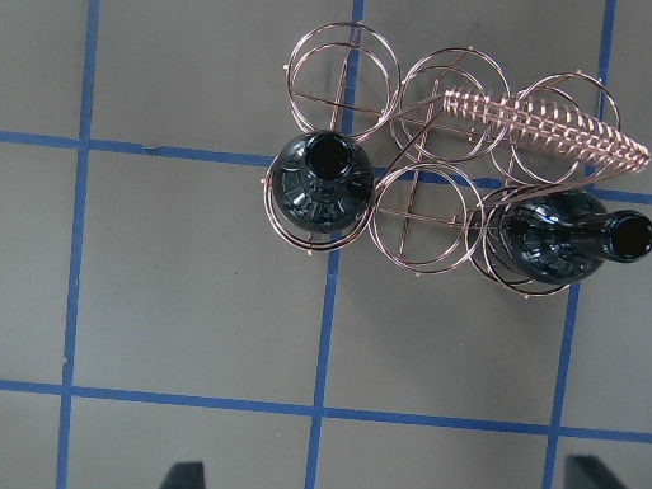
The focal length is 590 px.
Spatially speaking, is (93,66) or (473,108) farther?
(93,66)

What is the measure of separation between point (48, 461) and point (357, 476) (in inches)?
11.97

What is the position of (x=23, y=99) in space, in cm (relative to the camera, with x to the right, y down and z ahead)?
(-28.1, -13.5, 55.3)

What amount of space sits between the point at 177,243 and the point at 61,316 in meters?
0.132

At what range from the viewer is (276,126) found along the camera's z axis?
1.824 feet

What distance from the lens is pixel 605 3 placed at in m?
0.547

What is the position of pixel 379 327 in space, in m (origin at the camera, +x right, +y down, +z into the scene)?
(0.052, 0.081, 0.571)

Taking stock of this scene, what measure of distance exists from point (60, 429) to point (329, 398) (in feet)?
0.869

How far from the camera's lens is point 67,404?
57.6 centimetres

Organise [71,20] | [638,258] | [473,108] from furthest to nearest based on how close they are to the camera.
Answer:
1. [71,20]
2. [638,258]
3. [473,108]

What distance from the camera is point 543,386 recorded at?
22.65 inches

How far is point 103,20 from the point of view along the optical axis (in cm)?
54.8

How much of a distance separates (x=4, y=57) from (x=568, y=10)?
527 mm

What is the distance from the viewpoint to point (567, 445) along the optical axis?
1.903 ft

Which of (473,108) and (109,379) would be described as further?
(109,379)

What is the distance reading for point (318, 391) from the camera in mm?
576

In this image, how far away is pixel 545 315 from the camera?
1.869 ft

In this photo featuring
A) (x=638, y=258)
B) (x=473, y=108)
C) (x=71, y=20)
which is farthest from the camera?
(x=71, y=20)

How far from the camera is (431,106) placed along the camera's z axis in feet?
1.814

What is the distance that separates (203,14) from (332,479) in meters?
0.464

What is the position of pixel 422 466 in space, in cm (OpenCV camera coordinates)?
(9.6, 22.2, 58.2)

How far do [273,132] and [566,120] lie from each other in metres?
0.354

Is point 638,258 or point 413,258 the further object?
point 413,258
